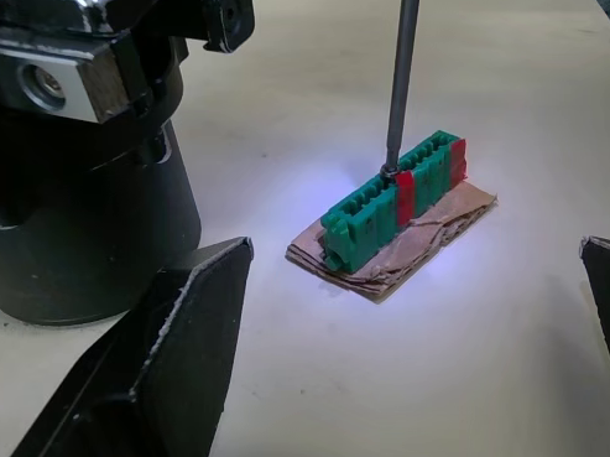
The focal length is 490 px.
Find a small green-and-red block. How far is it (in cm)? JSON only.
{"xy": [375, 212], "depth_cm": 11.3}
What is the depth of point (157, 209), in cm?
10.2
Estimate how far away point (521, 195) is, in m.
0.142
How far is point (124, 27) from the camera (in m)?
0.068
